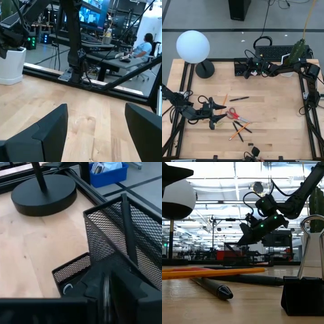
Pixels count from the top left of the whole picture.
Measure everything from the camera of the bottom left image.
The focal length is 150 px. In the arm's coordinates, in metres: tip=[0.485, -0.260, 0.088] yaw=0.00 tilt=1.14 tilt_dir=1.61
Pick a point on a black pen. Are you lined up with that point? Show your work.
Black pen: at (128, 229)
Where the gripper would land if lowered straight down: (106, 312)
Offset right in the image ≈ 0.026 m
Offset up in the image ≈ 0.050 m
Image right, in the arm's axes = (cos(yaw), sin(yaw)) = (cos(0.00), sin(0.00)) = (1.000, 0.000)
Image up, in the arm's axes = (-sin(yaw), cos(yaw)) = (0.000, 1.000)
Move = offset right * image right + offset up * image up = 0.026 * (1.000, 0.000) + 0.050 * (0.000, 1.000) = (0.026, 0.050) m
New position = tip + move = (0.485, -0.260) + (0.026, 0.050) = (0.511, -0.210) m
Length of the move = sqrt(0.026^2 + 0.050^2) = 0.056 m
Lined up (within 0.02 m)? 0.056 >= 0.02, so no
